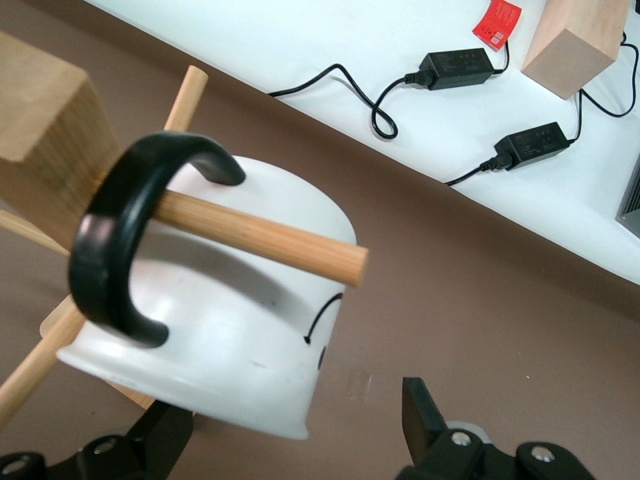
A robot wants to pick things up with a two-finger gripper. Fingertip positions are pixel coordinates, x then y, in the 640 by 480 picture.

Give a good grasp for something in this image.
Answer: [[438, 50], [460, 93]]

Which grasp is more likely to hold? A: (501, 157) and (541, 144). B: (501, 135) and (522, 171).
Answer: B

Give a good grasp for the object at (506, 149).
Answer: [[508, 132], [530, 170]]

